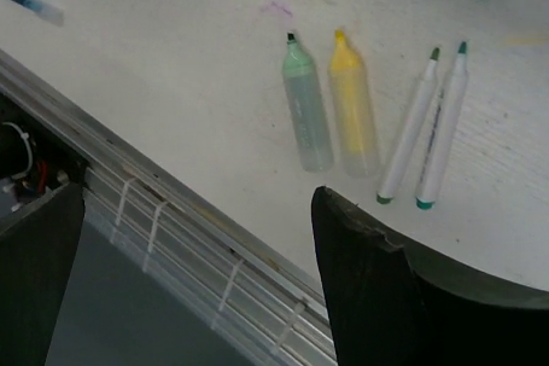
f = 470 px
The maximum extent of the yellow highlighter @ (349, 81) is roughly 11 cm.
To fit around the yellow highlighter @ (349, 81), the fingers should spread 2 cm.
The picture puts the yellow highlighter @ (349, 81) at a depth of 32 cm.
